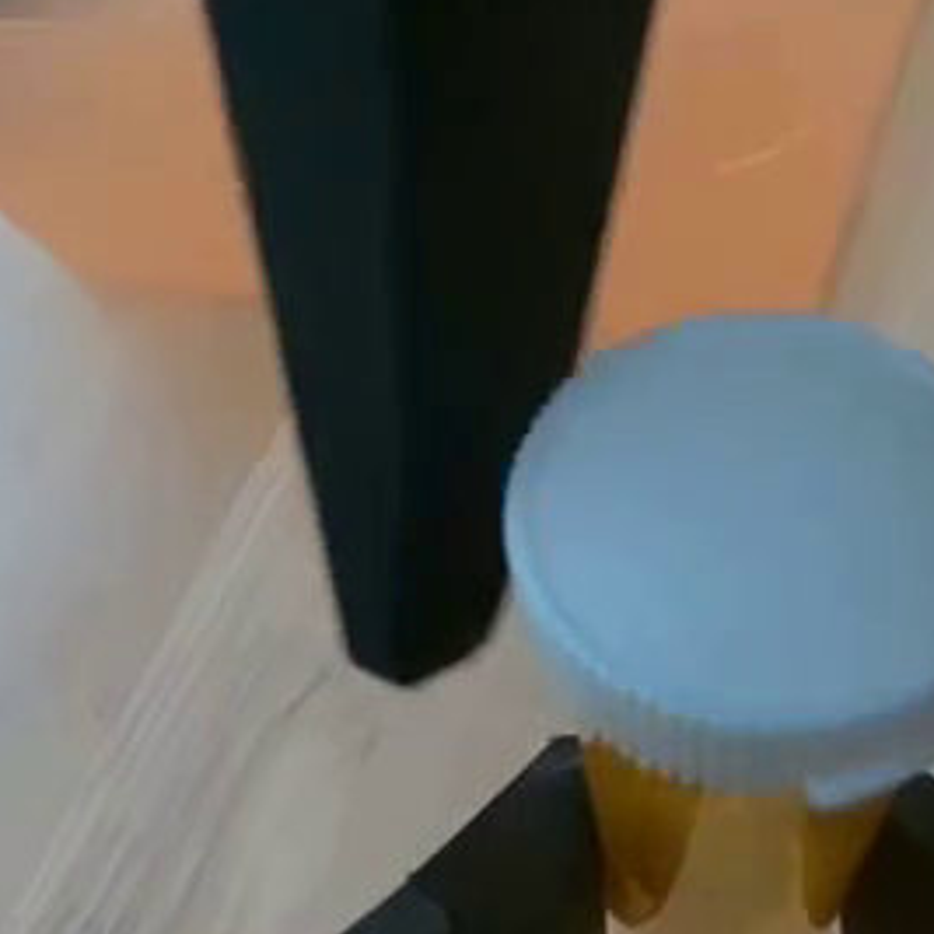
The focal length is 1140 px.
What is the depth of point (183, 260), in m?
0.22
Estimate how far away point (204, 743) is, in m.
0.18
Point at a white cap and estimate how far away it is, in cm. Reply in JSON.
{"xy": [764, 505], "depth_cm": 5.6}
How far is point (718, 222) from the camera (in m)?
0.16
